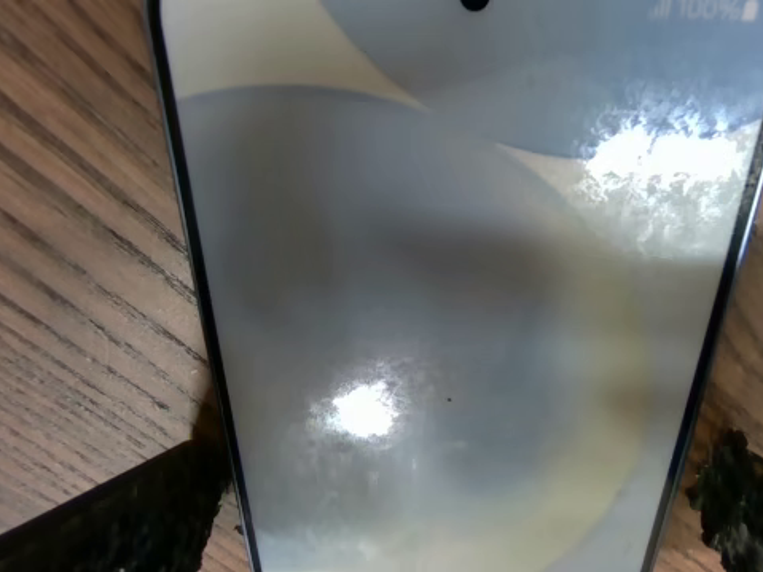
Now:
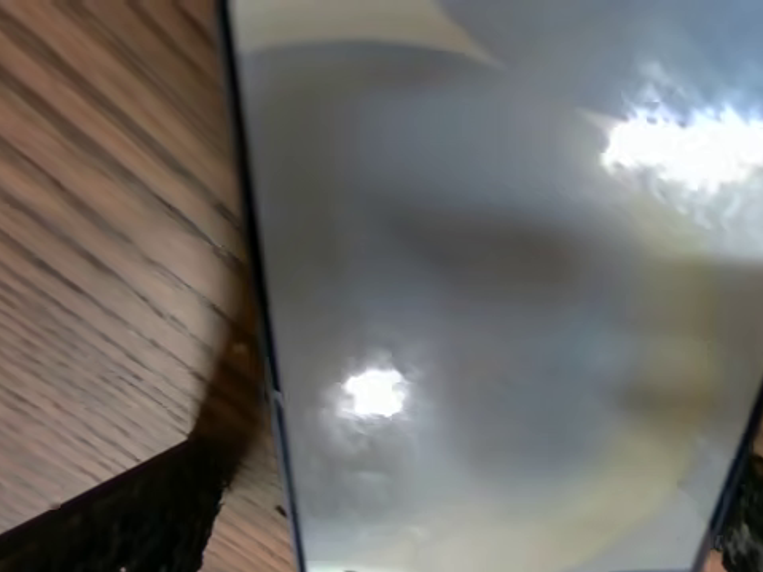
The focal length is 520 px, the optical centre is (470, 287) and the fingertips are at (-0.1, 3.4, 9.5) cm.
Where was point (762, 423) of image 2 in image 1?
[695, 428]
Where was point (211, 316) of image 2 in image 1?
[166, 342]
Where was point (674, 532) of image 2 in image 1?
[624, 538]
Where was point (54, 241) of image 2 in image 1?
[10, 273]
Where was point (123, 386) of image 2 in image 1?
[80, 411]
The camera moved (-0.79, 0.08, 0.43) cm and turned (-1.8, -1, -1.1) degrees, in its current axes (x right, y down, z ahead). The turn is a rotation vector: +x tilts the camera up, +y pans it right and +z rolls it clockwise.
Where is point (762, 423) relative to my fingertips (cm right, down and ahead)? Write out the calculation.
Match in image 1: (695, 428)
Lens distortion: small
Without the rotation = (695, 428) rotated by (1.8, 1, 1.1) degrees = (701, 416)
Parallax in x = 701 - 762 = -61 px
Pixels from centre = 701 - 470 = 231 px
Depth = (focal length * move right - pixels from centre * move ahead) / parallax = (520 * (-0.79) - 231 * 0.43) / (-61) = (-410.8 - 99.33) / (-61) = -510.13 / (-61) = 8.4 cm
Right of the camera = (x - centre x) * depth / focal length = (762 - 470) * 8.4 / 520 = 4.7 cm
Down from the camera = (y - centre y) * depth / focal length = (423 - 287) * 8.4 / 520 = 2.2 cm
Offset = (right, down, depth) - fingertips = (4.7, 2.2, 8.4) - (-0.1, 3.4, 9.5) = (4.8, -1.2, -1.1) cm
Would closing now pinch that exact spot? maybe
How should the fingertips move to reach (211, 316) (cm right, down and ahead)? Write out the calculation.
Match in image 1: (166, 342)
Lens distortion: small
Without the rotation = (166, 342) rotated by (1.8, 1, 1.1) degrees = (178, 319)
Parallax in x = 178 - 211 = -33 px
Pixels from centre = 178 - 470 = -292 px
Depth = (focal length * move right - pixels from centre * move ahead) / parallax = (520 * (-0.79) - (-292) * 0.43) / (-33) = (-410.8 - (-125.56)) / (-33) = -285.24 / (-33) = 8.6 cm
Right of the camera = (x - centre x) * depth / focal length = (211 - 470) * 8.6 / 520 = -4.3 cm
Down from the camera = (y - centre y) * depth / focal length = (316 - 287) * 8.6 / 520 = 0.5 cm
Offset = (right, down, depth) - fingertips = (-4.3, 0.5, 8.6) - (-0.1, 3.4, 9.5) = (-4.2, -2.9, -0.9) cm
Would closing now pinch that exact spot? no
